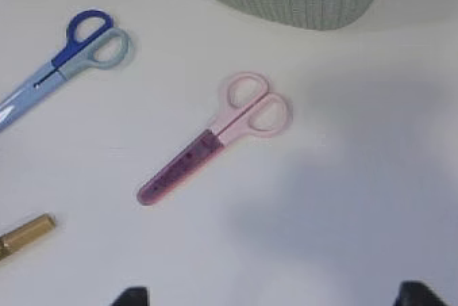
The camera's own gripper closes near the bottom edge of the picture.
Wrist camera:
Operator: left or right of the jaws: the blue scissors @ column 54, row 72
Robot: Left
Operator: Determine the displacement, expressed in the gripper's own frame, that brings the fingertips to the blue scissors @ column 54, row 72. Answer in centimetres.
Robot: Left 14.7 cm / down 6.6 cm / forward 37.1 cm
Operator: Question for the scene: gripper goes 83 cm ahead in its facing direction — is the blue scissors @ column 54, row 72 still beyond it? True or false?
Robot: False
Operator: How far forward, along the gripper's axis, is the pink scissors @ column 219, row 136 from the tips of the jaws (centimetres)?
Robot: About 33.0 cm
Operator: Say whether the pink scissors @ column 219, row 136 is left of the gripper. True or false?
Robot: True
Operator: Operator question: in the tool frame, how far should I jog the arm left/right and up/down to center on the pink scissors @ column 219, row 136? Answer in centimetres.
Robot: Left 2.8 cm / down 10.0 cm
